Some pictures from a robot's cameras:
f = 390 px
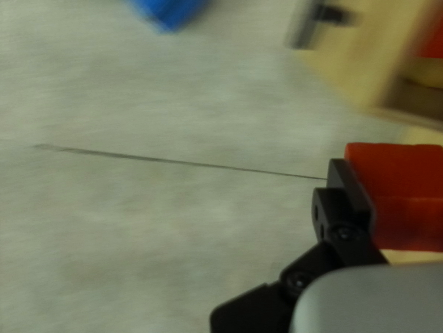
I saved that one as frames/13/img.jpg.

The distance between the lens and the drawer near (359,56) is 23.1 centimeters.
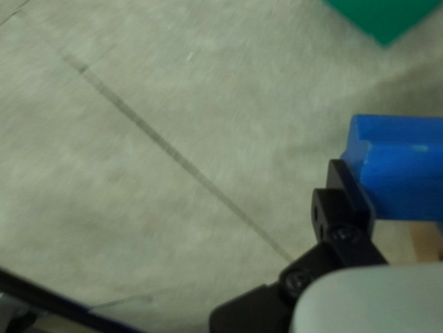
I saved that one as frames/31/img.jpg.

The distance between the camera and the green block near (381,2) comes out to 13.7 centimeters.
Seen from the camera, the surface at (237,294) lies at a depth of 45.2 centimeters.
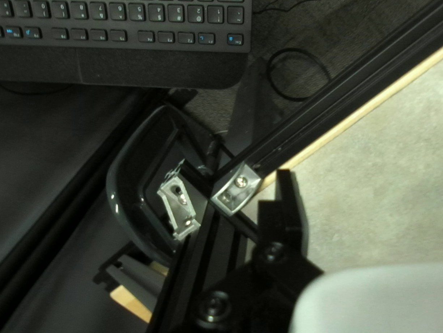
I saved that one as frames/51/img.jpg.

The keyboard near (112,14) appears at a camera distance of 38.3 centimeters.
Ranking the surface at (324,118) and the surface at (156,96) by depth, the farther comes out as the surface at (156,96).
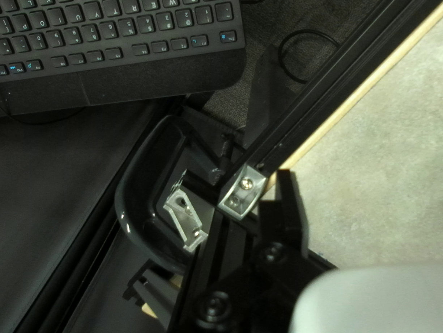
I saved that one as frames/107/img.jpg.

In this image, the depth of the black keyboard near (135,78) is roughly 41.9 centimeters.
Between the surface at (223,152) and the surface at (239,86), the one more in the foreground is the surface at (223,152).
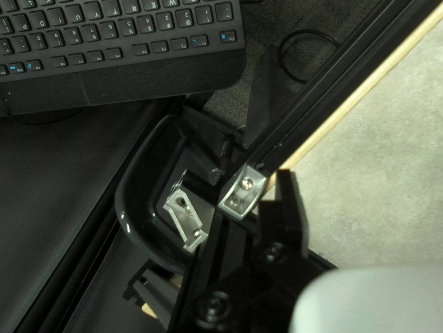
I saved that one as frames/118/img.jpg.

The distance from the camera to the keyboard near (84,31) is 38.9 centimeters.
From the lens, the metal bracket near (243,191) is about 26.2 centimeters away.
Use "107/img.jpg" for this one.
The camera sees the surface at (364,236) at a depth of 27.7 centimeters.
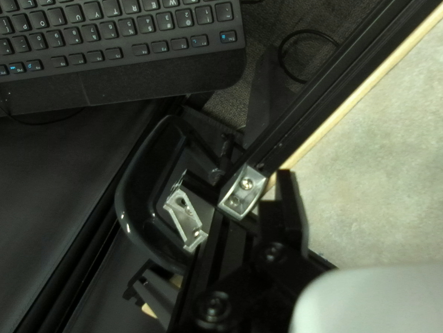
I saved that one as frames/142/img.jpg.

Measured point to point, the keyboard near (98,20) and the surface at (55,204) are 39.9 centimeters apart.
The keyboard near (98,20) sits 38.1 centimeters from the camera.
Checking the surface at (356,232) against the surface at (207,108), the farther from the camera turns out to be the surface at (207,108).
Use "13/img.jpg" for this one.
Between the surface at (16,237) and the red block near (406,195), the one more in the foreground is the red block near (406,195).
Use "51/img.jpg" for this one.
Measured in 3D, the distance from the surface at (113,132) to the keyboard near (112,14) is 52.7 centimeters.
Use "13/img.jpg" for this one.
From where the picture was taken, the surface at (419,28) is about 18.8 centimeters away.
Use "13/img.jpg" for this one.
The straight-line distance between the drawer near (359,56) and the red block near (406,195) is 12.9 centimeters.
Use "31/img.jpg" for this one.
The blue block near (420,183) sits 13.5 centimeters from the camera.
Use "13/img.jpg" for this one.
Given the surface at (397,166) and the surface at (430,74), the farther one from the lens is the surface at (430,74).
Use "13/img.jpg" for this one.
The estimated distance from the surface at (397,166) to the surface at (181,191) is 27.6 centimeters.
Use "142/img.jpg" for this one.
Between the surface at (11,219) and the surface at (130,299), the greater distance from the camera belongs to the surface at (11,219).
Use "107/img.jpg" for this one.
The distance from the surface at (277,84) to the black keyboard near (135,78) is 52.7 centimeters.
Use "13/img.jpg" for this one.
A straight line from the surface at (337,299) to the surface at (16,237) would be 39.0 centimeters long.
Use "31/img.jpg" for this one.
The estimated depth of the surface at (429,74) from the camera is 20.0 centimeters.
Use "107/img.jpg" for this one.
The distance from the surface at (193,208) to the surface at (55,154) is 60.3 centimeters.
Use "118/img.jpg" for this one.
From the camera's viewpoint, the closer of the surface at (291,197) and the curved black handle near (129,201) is the surface at (291,197).
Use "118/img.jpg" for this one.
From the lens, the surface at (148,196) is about 29.5 centimeters away.
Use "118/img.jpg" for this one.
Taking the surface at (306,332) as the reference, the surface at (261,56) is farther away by 102.9 centimeters.
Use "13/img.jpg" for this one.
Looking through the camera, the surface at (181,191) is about 39.3 centimeters away.
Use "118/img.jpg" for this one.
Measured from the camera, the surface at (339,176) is 25.3 centimeters away.
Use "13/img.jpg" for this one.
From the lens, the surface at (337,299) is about 7.3 centimeters away.
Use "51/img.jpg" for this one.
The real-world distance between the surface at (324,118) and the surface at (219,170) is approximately 8.6 centimeters.
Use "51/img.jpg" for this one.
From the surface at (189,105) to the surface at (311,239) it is 96.0 centimeters.
